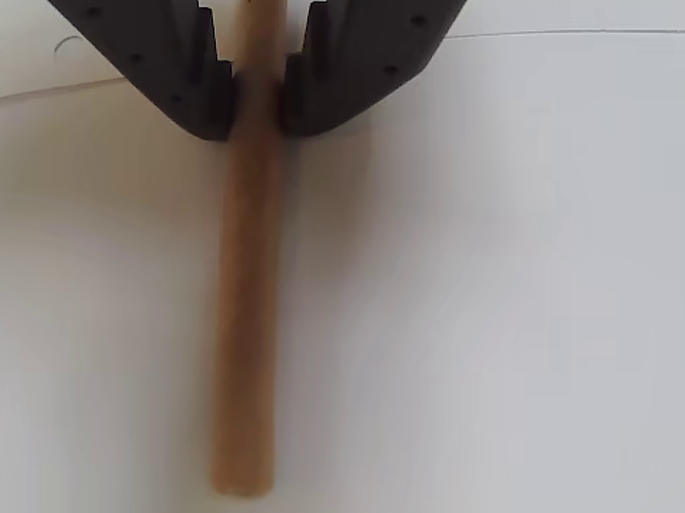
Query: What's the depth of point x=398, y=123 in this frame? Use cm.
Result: 10.2
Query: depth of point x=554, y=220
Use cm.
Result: 9.7
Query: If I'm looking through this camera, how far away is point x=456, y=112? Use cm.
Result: 10.2
